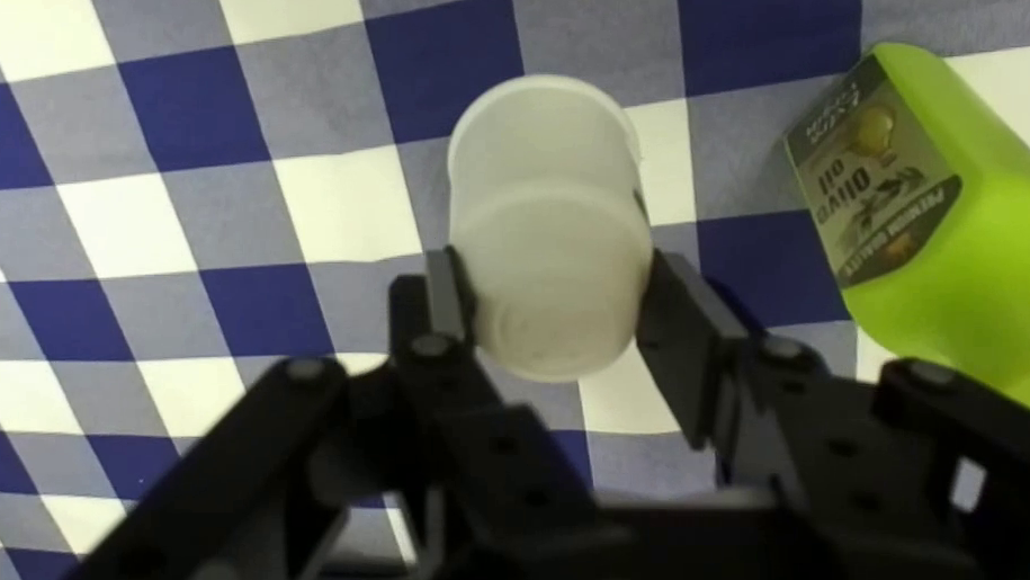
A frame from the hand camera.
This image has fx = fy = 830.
**Question:** How wide does the hand have to open to take the white cup at (549, 235)? A rough figure will do.
**Answer:** roughly 4 cm

**Question:** How far apart are the green bottle at (965, 241) and the white cup at (549, 235) in real space, point to point? A rough figure will do.
**Answer:** roughly 7 cm

**Question:** Can you tell how far the green bottle at (965, 241) is from the camera? A rough figure will do.
**Answer:** roughly 15 cm

